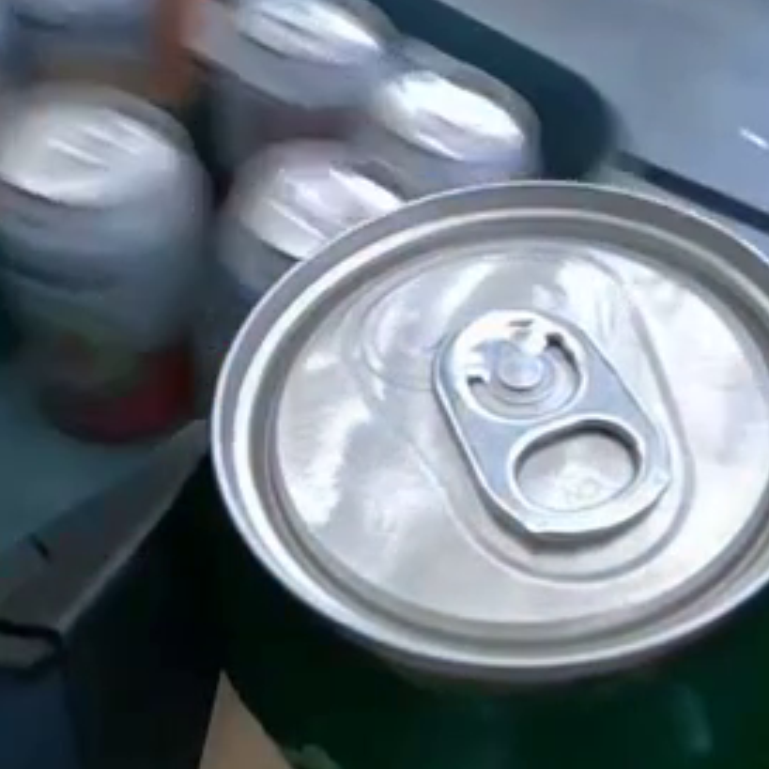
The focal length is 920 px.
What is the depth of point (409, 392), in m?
0.08
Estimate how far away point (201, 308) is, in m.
0.31
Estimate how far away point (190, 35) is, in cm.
37.7
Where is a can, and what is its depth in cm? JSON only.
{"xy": [91, 195], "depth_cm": 27.8}
